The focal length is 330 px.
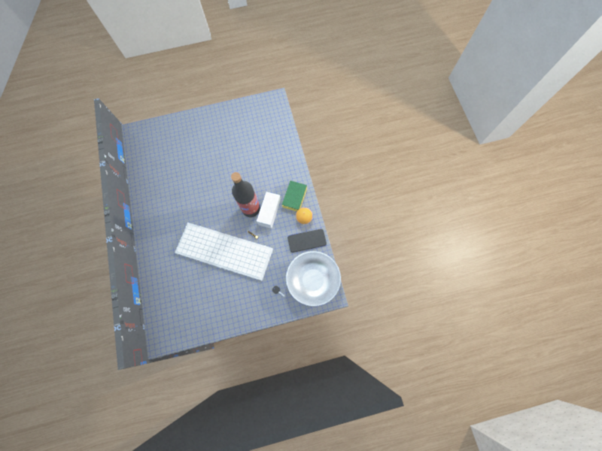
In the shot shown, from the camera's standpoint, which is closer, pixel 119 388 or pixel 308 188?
pixel 308 188

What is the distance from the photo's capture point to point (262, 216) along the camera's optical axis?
1.284m

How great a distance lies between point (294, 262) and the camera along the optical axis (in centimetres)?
124.0

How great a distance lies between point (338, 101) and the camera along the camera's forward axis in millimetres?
2526

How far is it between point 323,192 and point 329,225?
23.7 cm

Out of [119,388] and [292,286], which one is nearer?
[292,286]

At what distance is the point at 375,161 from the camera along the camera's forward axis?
2.375 metres

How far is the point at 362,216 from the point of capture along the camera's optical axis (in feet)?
7.398

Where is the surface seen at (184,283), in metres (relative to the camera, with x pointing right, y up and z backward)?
(-0.440, -0.221, -1.267)

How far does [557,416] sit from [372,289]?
1.107 m

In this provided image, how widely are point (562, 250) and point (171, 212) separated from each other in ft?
7.761

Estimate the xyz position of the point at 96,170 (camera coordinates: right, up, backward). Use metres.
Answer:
(-1.462, 0.396, -2.394)

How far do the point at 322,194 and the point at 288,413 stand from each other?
157.4 centimetres

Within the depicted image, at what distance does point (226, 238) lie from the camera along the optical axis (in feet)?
4.259

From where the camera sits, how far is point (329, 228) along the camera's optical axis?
2.234 metres

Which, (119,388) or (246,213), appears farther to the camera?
(119,388)

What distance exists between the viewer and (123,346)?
1.056 m
